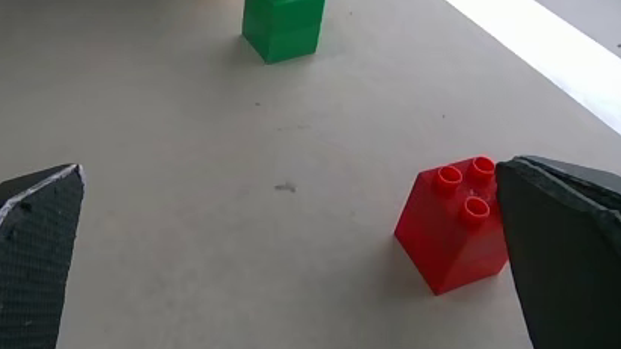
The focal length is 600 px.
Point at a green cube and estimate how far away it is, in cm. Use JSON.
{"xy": [284, 0], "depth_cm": 28.8}
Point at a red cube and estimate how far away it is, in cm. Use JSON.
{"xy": [449, 231], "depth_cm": 20.2}
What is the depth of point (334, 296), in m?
0.213
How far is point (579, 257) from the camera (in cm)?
7.4
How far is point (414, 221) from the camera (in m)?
0.219
